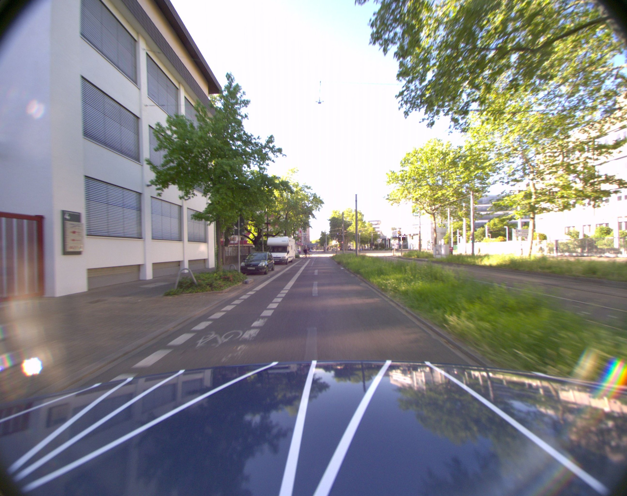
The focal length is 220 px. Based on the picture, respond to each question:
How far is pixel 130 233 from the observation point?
10319 millimetres

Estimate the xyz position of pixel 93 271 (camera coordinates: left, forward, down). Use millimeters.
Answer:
(8554, 8503, 794)

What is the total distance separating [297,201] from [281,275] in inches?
625

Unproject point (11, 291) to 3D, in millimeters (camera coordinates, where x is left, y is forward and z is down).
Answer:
(8855, 6418, 1197)

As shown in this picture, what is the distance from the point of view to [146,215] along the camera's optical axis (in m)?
11.1

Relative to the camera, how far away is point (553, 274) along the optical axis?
1037 cm

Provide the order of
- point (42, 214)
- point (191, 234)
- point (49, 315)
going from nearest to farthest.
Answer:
point (49, 315), point (42, 214), point (191, 234)

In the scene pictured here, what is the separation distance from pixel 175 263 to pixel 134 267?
3062mm

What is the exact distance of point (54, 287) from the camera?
7.19 m

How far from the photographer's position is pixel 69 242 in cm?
755

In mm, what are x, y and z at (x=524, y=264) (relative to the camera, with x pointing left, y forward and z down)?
(-11962, 12581, 788)

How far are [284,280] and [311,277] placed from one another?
1660 millimetres

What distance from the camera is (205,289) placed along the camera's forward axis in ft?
27.3

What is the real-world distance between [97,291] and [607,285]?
19482mm

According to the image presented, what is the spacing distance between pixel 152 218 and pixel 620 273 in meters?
21.2

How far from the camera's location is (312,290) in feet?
28.6

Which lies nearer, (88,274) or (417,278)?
(417,278)

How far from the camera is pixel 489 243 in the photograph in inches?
1736

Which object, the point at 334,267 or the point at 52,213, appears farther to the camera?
the point at 334,267

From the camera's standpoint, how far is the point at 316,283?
10493 mm

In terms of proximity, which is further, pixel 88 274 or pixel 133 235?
pixel 133 235

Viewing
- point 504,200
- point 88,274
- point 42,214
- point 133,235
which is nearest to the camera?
point 42,214

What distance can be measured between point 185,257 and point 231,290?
291 inches
